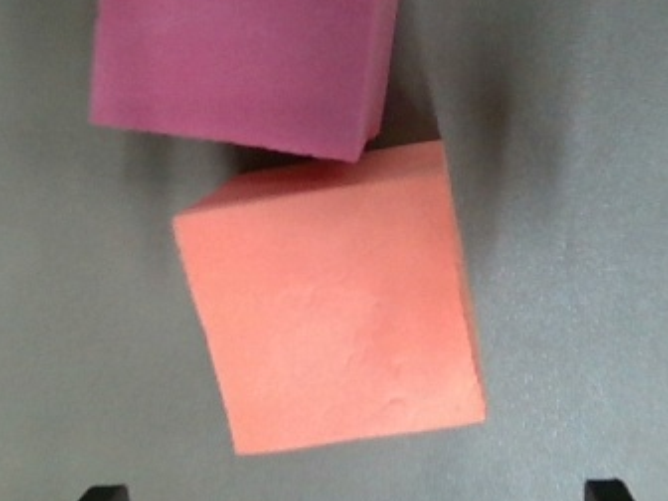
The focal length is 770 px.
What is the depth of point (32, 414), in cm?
24.6
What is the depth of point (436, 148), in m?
0.206
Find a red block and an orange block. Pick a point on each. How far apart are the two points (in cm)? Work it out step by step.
Red block: pixel (245, 0), depth ≈ 15.8 cm
Orange block: pixel (336, 301), depth ≈ 17.2 cm
Difference in the image plane ≈ 6.6 cm
Depth difference = 17.2 - 15.8 = 1.4 cm
Straight-line distance = sqrt(difference in the image plane^2 + depth difference^2) = sqrt(6.6^2 + 1.4^2) = 6.7 cm
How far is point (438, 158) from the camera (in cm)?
19.0
